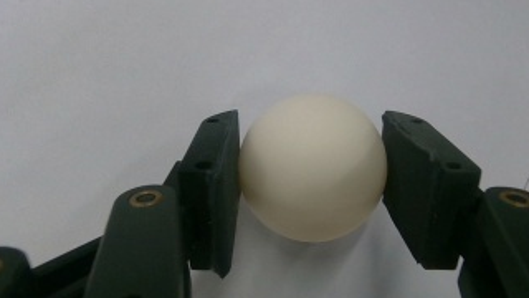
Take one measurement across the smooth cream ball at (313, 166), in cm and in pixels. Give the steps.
Actual size ≈ 3.5 cm
Opposite edges: (313, 95), (313, 240)
Size in the image = 240 − 95 = 145 px
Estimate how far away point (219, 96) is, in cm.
12.3
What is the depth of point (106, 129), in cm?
11.4
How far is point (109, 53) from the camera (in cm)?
12.3
